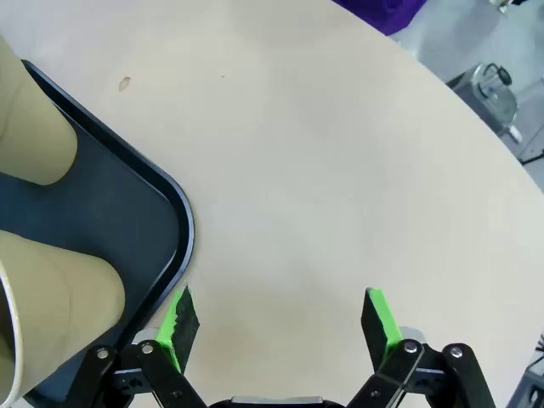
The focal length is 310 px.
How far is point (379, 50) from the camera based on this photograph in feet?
0.982

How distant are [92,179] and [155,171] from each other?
64 mm

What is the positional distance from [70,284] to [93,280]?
0.119 ft

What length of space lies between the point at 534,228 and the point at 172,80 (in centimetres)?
45.4

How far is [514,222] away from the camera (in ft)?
0.959

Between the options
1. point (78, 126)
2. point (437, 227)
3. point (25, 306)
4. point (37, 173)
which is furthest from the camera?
point (437, 227)

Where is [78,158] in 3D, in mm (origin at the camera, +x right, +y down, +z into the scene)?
(-178, -48, 235)

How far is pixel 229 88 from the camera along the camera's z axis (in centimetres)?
26.7

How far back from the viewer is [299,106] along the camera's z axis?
274 millimetres

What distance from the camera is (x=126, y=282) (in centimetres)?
22.6

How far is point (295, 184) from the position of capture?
26.2cm

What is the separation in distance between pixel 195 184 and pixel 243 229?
5.4 cm

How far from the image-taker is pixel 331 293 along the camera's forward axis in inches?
9.91

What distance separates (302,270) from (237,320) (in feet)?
0.219

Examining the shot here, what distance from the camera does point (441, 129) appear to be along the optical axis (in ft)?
0.963

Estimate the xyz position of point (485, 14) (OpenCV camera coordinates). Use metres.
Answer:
(1.577, -1.489, 1.584)

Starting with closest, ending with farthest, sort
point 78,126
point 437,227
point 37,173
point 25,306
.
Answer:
point 25,306
point 37,173
point 78,126
point 437,227

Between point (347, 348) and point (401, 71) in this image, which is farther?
point (401, 71)

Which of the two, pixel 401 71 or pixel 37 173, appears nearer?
pixel 37 173

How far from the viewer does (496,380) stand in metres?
0.261

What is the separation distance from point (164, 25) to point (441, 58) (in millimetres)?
1680

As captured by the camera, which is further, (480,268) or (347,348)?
(480,268)

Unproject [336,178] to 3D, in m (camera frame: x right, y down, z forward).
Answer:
(0.053, -0.029, 0.268)
